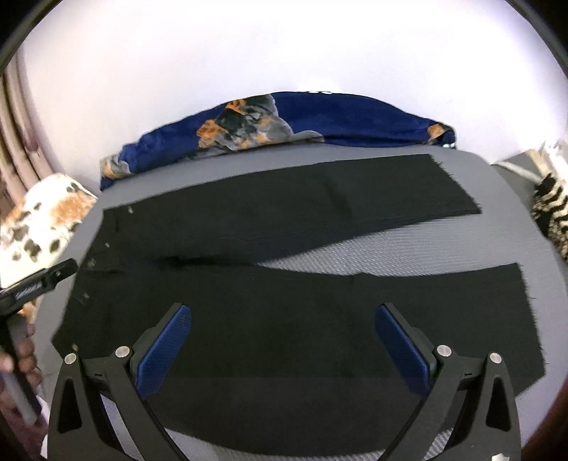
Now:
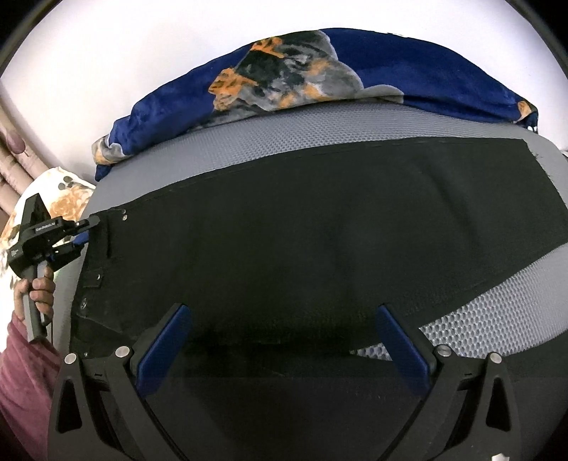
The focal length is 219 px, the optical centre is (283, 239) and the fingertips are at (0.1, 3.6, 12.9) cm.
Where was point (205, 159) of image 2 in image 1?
[190, 178]
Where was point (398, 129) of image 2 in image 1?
[313, 159]
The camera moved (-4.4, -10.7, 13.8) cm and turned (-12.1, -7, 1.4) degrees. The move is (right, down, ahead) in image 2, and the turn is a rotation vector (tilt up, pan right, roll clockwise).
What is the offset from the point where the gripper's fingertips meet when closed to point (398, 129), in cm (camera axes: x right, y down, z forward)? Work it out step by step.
In image 1: (313, 159)
Lens distortion: too large to triangulate
Depth by eye: about 22.9 cm
Right of the camera: about 15.0 cm
Down from the camera: about -14.3 cm
Offset = (right, down, depth) - fingertips = (15.0, -14.3, 22.9) - (0.1, 3.6, 12.9) = (14.9, -17.9, 10.0) cm
Is that point where the fingertips would close? no
